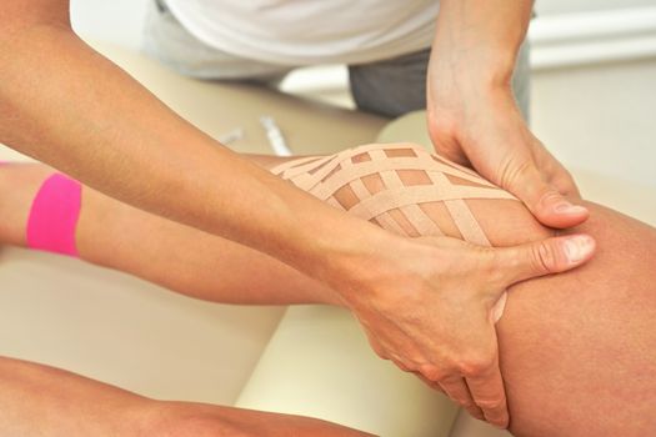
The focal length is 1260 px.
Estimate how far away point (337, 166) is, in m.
1.095
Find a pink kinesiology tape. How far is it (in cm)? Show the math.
Pixel: (55, 216)
Opposite edges: (49, 251), (63, 175)
Size in pixels = √((63 - 49)² + (251 - 175)²) = 77 px
Physical size ≈ 8.0 cm
Depth = focal length × physical size / size in pixels = 1260 × 8.0 / 77 = 130.9 cm
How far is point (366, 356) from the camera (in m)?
1.176
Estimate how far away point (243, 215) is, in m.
0.969
